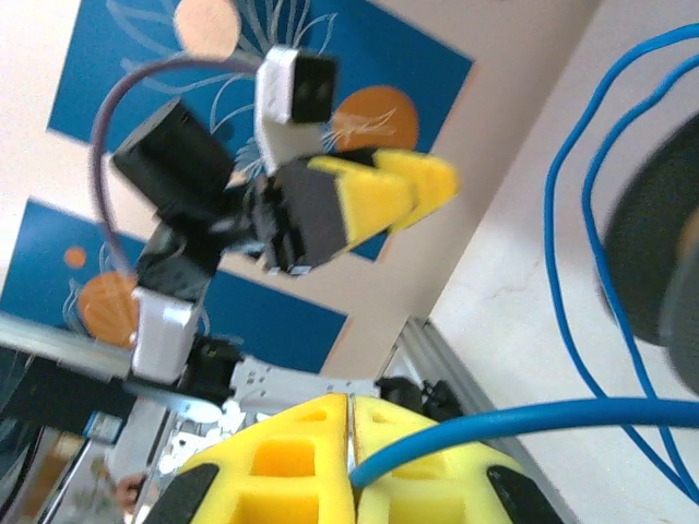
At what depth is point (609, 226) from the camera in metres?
0.277

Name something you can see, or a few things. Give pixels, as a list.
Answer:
- pinched strand (513,421)

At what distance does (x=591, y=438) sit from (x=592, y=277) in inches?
7.26

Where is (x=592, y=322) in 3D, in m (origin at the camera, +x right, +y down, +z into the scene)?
(0.283, 0.070, 0.491)

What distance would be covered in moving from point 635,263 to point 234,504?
318 mm

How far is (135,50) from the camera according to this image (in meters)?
0.681

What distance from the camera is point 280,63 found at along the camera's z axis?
252mm

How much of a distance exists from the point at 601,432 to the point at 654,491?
68mm

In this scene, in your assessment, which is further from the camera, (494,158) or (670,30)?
(494,158)

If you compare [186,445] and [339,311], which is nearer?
[339,311]

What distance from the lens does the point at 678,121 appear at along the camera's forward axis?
48.3 cm

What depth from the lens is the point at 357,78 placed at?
0.744 meters

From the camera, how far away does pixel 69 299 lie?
79.2cm

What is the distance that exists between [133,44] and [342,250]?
0.661 m

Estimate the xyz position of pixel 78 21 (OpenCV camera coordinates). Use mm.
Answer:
(-416, -372, 656)

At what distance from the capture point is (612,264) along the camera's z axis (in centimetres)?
29.0

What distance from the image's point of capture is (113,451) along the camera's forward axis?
971mm

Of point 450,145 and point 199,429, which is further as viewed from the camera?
point 199,429
